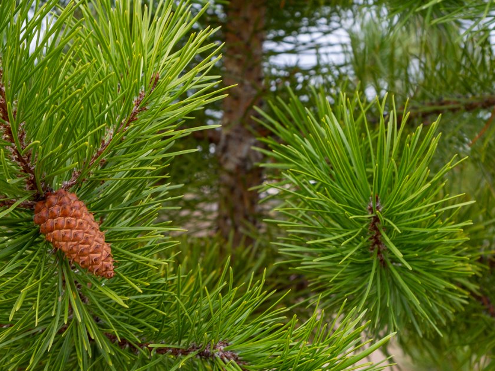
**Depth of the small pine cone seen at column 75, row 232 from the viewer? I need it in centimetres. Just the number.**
51.7

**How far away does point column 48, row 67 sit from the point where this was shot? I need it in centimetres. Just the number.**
50.5

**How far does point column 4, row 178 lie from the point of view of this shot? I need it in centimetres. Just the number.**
52.3

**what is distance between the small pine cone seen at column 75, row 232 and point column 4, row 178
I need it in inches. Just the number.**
1.6

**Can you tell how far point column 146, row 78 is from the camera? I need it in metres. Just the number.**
0.529

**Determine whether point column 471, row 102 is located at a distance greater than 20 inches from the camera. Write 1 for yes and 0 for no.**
1

